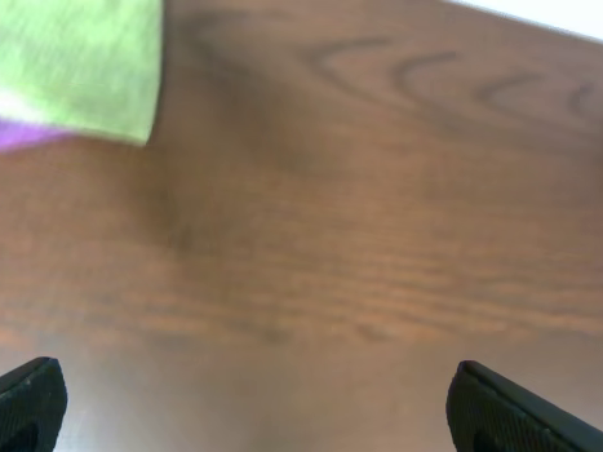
remaining fingertip advance to the cloth at (49, 62) = 0.20 m.
sideways and up-down fingertip shift to the cloth at (49, 62) = 0.12 m left and 0.05 m up.
